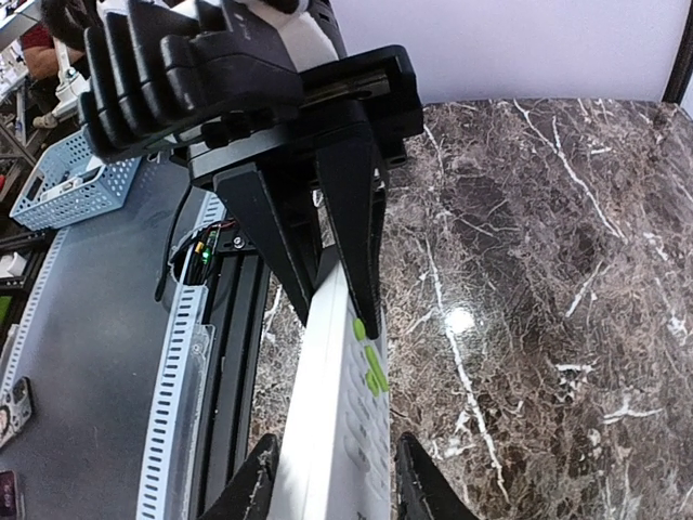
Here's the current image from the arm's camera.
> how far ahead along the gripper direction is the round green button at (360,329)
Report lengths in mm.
45 millimeters
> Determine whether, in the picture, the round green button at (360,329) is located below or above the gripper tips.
above
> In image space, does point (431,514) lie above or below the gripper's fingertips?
below
